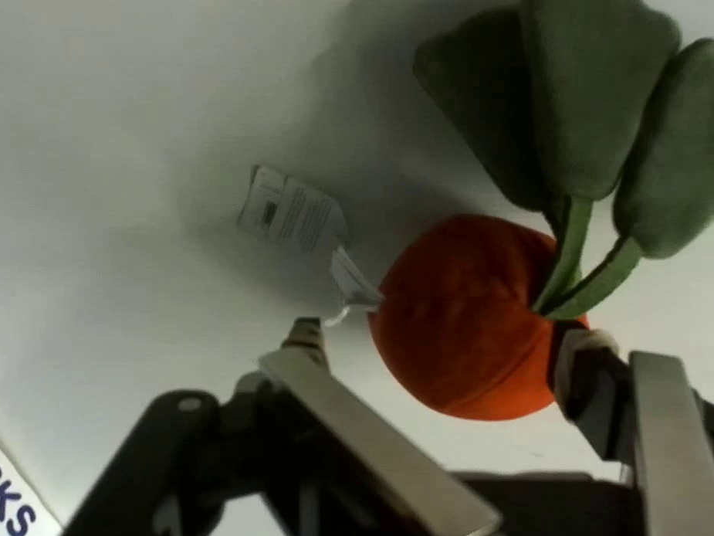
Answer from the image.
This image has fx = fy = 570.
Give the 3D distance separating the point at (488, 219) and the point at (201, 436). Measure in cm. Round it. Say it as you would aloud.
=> fourteen centimetres
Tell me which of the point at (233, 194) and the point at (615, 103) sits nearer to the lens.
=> the point at (615, 103)
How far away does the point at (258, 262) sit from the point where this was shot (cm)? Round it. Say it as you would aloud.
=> twenty-nine centimetres
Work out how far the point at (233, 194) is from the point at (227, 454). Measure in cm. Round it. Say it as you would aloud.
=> nineteen centimetres
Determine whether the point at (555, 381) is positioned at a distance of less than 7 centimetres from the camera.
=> no
